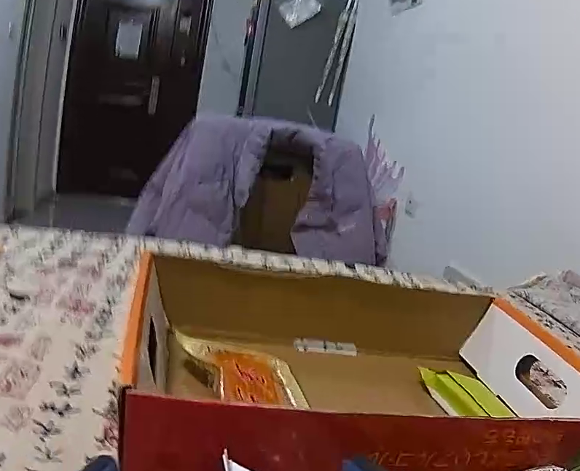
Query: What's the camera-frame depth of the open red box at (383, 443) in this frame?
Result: Around 24.3 centimeters
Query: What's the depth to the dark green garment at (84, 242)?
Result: This photo doesn't show any dark green garment.
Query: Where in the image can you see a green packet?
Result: (464, 390)
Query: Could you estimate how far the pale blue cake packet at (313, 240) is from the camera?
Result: I can't answer that: there isn't a pale blue cake packet in the photo.
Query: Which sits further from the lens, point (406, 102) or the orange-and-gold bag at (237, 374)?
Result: Point (406, 102)
